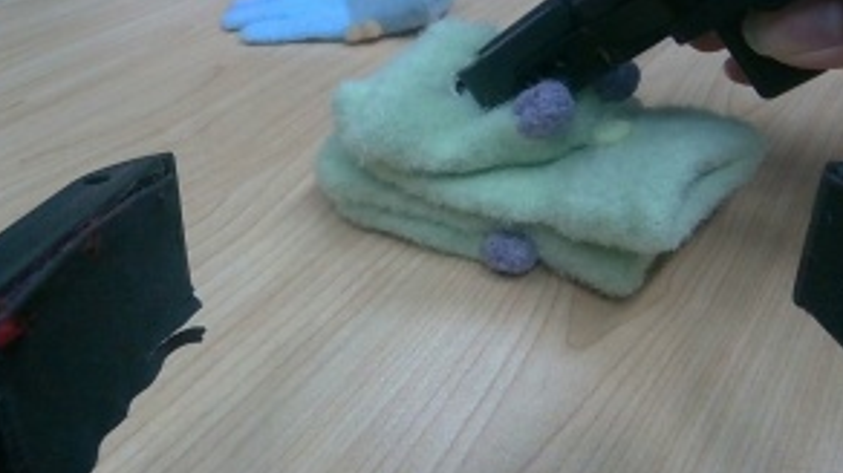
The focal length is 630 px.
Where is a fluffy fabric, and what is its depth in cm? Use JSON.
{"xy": [584, 197], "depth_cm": 15.9}
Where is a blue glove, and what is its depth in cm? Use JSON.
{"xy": [333, 7], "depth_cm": 33.7}
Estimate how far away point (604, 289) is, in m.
0.167
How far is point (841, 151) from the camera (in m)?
0.216
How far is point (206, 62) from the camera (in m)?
0.318
